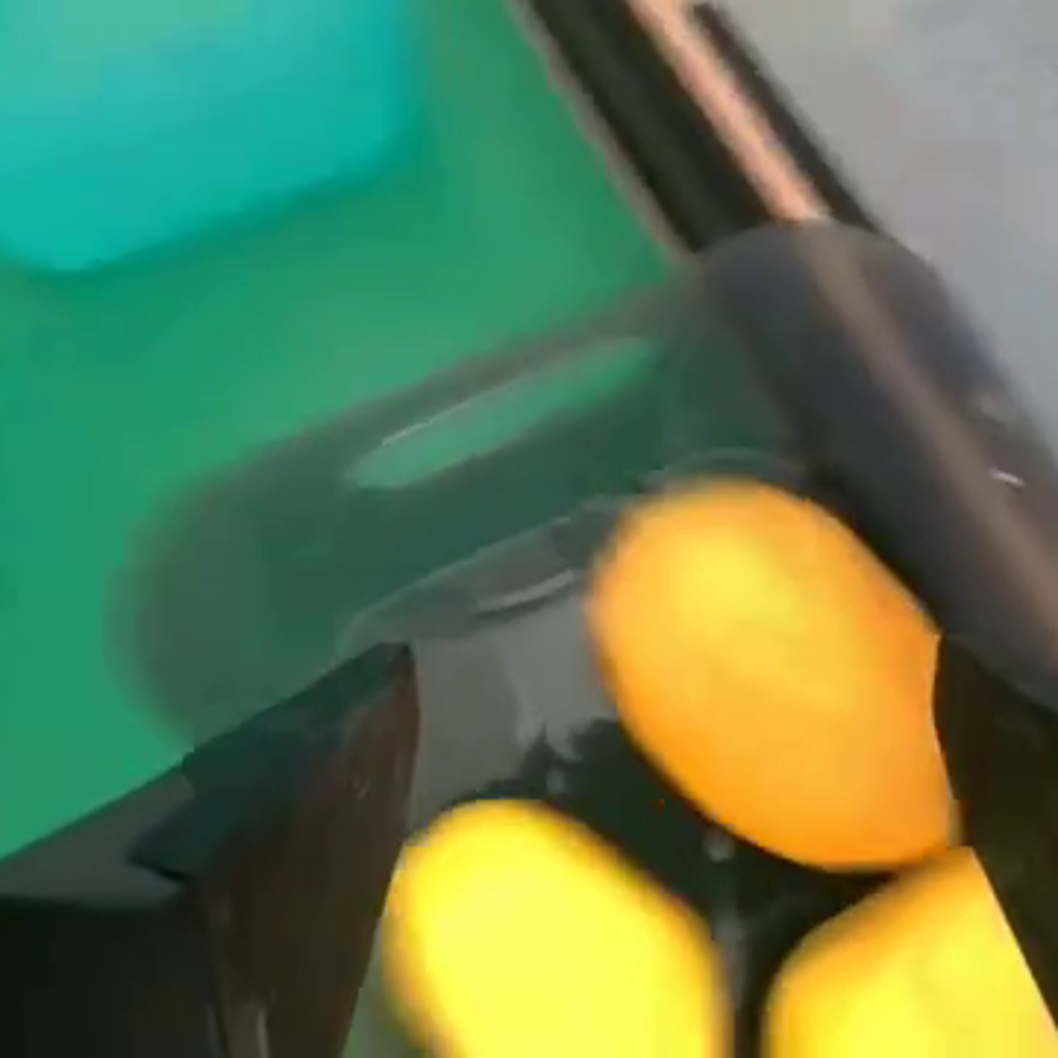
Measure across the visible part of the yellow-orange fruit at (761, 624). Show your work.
True size ≈ 7.4 cm
Opposite edges: (749, 484), (783, 856)
Size in pixels = √((783 − 749)² + (856 − 484)²) = 374 px
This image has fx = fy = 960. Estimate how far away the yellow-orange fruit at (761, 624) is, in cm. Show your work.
Depth = focal length × true size ÷ size in pixels = 960 × 7.4 ÷ 374 = 19.0 cm
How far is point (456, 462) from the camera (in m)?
0.249
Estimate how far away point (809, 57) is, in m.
0.281
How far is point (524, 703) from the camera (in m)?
0.229
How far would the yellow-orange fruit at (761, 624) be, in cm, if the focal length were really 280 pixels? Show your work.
Depth = focal length × true size ÷ size in pixels = 280 × 7.4 ÷ 374 = 5.5 cm
